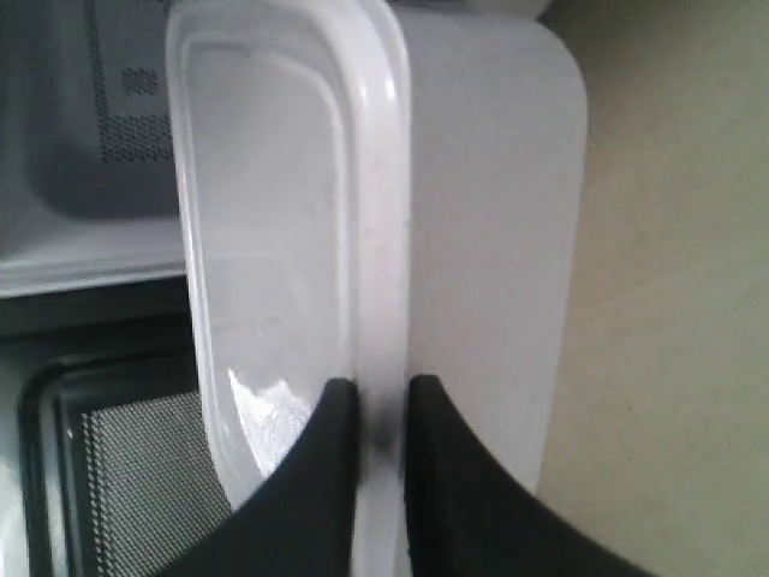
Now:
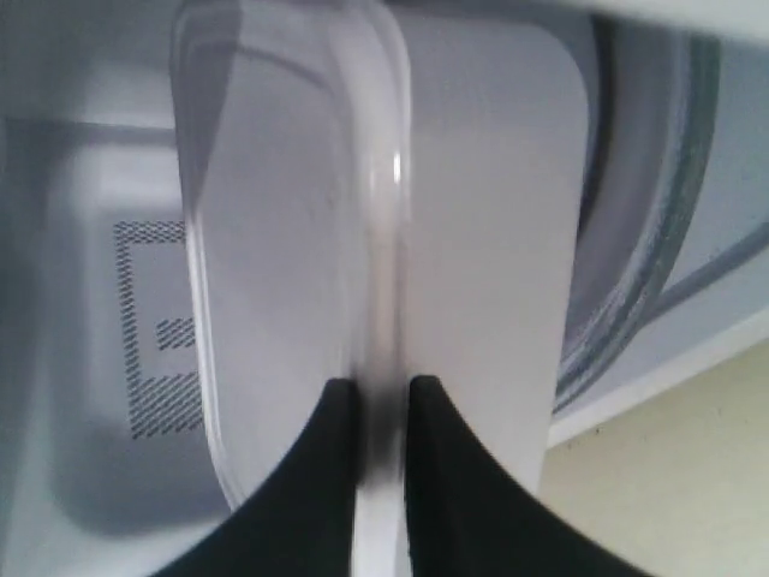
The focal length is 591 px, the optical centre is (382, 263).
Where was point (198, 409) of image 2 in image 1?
[168, 145]
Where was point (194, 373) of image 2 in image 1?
[164, 115]
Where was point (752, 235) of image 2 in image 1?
out of view
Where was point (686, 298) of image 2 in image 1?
out of view
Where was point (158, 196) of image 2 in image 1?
out of view
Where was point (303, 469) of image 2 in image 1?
on the gripper
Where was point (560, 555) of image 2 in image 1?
on the gripper
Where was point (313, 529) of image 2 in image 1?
on the gripper
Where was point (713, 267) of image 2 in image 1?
out of view
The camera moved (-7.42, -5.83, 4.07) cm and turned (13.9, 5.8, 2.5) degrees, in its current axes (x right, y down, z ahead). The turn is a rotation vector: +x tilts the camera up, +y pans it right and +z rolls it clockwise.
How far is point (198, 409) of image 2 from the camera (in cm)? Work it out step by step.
Same point in image 1: (168, 145)
Lens distortion: small
With the camera's turn undone = (168, 145) rotated by (-13.9, -5.8, -2.5) degrees = (100, 299)
Shift in y = 299 - 409 = -110 px
Pixels from centre = 299 - 263 = 36 px
Depth = (focal length * move down - pixels from centre * move ahead) / shift = (591 * (-5.83) - 36 * 4.07) / (-110) = (-3445.53 - 146.52) / (-110) = -3592.05 / (-110) = 32.7 cm
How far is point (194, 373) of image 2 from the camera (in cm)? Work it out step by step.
Same point in image 1: (164, 115)
Lens distortion: small
With the camera's turn undone = (164, 115) rotated by (-13.9, -5.8, -2.5) degrees = (97, 269)
Shift in y = 269 - 373 = -104 px
Pixels from centre = 269 - 263 = 6 px
Depth = (focal length * move down - pixels from centre * move ahead) / shift = (591 * (-5.83) - 6 * 4.07) / (-104) = (-3445.53 - 24.42) / (-104) = -3469.95 / (-104) = 33.4 cm
